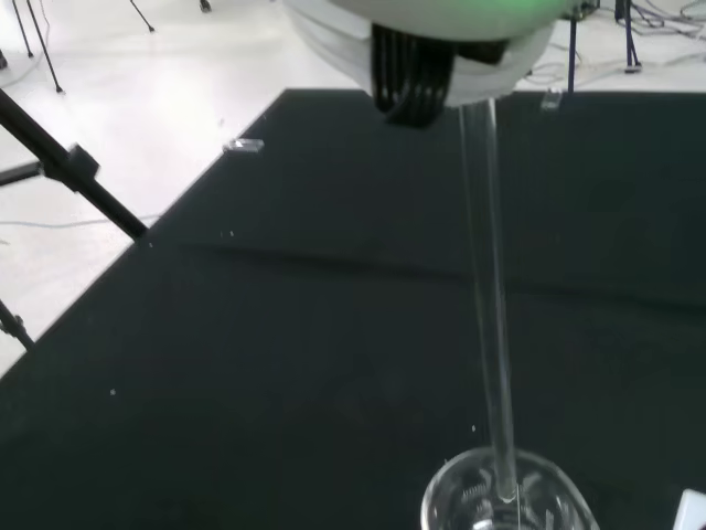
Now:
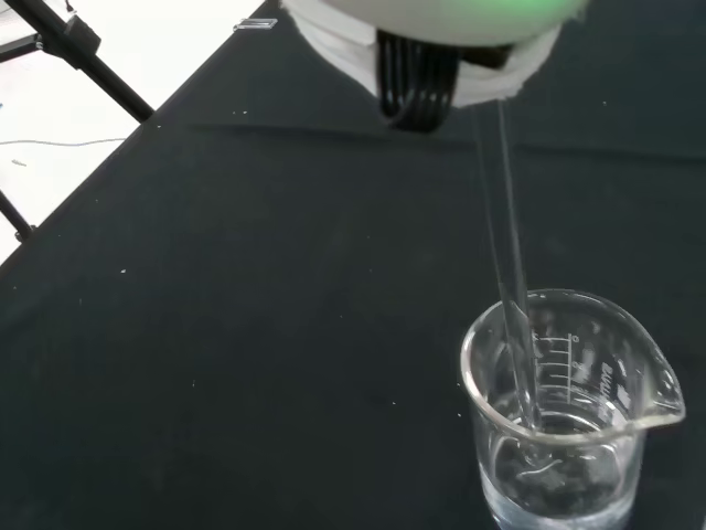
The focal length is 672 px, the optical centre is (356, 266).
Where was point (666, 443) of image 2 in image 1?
out of view
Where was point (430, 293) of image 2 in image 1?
[400, 421]
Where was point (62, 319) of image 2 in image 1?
[55, 442]
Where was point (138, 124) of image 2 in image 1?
[131, 241]
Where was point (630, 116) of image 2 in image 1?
[580, 250]
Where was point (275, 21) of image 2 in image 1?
[261, 144]
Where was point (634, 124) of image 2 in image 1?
[583, 258]
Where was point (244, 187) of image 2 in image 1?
[229, 308]
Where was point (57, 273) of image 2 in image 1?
[51, 393]
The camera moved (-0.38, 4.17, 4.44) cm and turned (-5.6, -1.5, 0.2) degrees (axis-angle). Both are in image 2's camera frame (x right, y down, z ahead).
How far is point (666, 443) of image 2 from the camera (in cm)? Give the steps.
Same point in image 1: out of view, so can't triangulate
Depth ~ 31.7 cm
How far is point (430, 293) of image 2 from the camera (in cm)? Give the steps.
Same point in image 1: (400, 421)
Lens distortion: small
With the camera's turn undone = (400, 421) rotated by (5.6, 1.5, -0.2) degrees = (417, 353)
Disparity in y = 353 - 293 = 60 px
Pixels from centre = 353 - 266 = 87 px
Depth = (focal length * move down - pixels from centre * move ahead) / disparity = (672 * 4.17 - 87 * 4.44) / 60 = (2802.24 - 386.28) / 60 = 2415.96 / 60 = 40.3 cm
